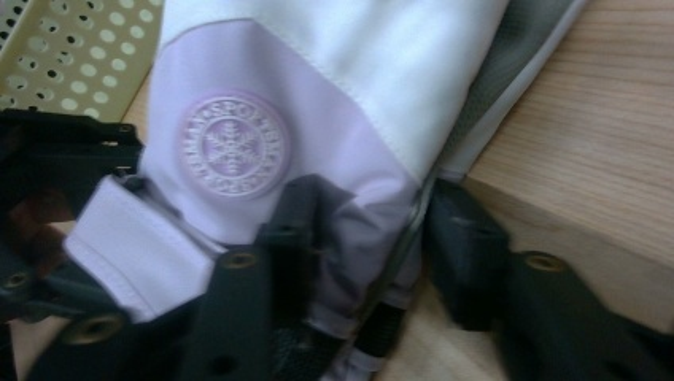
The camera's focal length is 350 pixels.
width check, the round snowflake badge seen at (234,135) vs 1 centimeter: is it wider
Answer in JSON.
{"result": true}
If I'm looking through this camera, how far away is the round snowflake badge seen at (234,135), in centimeters? Answer in JSON.
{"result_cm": 9.1}
